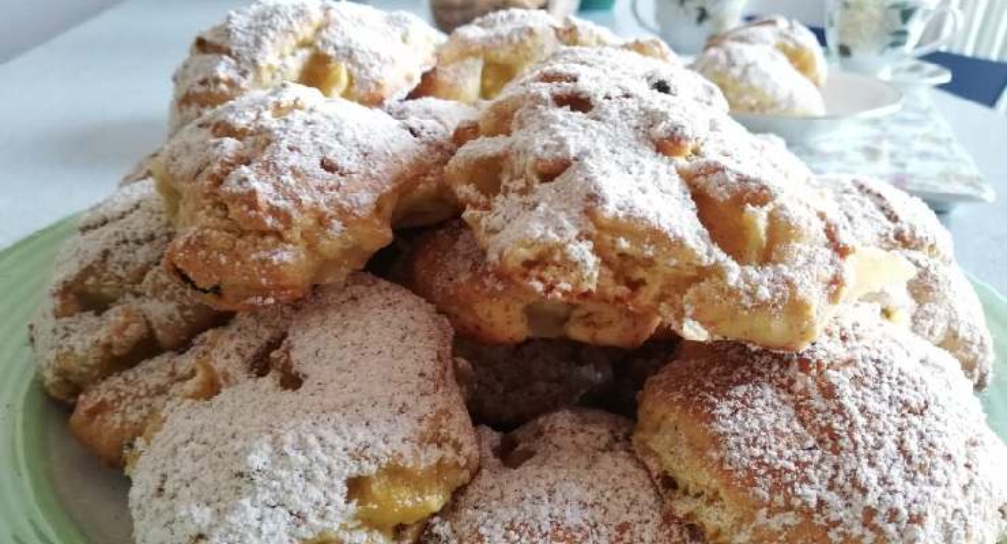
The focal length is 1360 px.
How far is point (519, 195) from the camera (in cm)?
46.4
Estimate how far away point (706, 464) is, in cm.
44.6
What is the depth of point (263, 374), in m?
0.477
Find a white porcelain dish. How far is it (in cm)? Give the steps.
Location: (837, 109)
Opposite edges: (749, 129), (898, 90)
Span in pixels = sqrt((898 - 749)^2 + (129 - 90)^2) = 154 px
True span: about 9.5 cm
Depth = focal length * true span / span in pixels = 1360 * 9.5 / 154 = 83.9 cm
